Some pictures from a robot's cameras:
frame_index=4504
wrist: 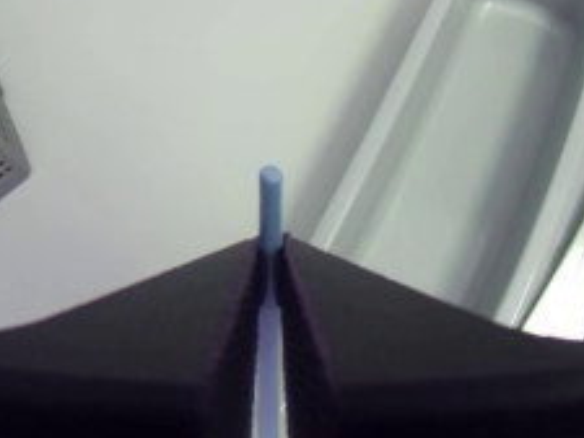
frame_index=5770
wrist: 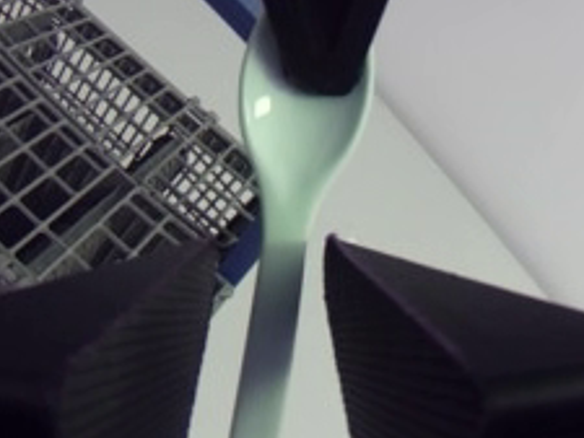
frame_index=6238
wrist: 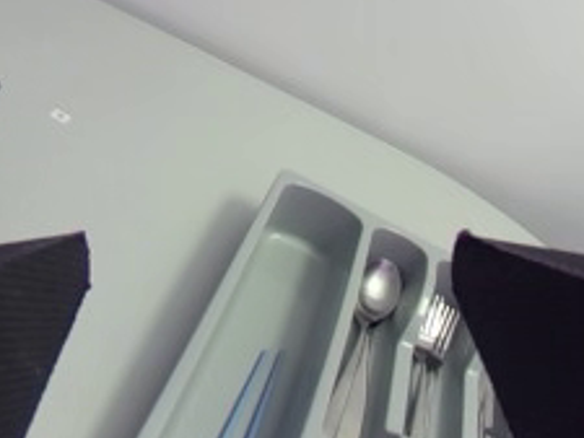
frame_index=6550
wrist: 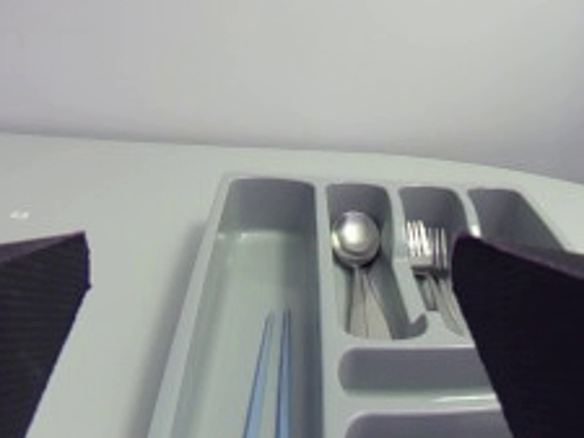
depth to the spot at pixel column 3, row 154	69.8 centimetres
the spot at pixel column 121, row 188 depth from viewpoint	63.4 centimetres
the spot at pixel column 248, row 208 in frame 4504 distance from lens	30.6 centimetres
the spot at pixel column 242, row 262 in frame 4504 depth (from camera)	8.9 centimetres
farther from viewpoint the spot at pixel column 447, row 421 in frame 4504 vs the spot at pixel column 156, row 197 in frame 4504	the spot at pixel column 156, row 197 in frame 4504
